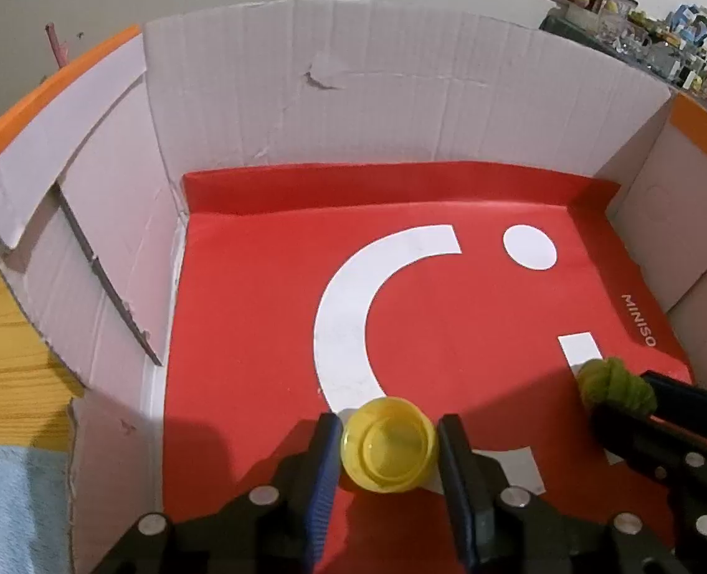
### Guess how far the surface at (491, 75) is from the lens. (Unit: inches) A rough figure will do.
6 inches

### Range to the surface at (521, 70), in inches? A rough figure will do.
6 inches

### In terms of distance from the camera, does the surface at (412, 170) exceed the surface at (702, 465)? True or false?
True

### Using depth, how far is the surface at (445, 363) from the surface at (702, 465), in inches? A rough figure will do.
4 inches

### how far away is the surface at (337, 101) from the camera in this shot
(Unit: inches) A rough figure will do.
6 inches

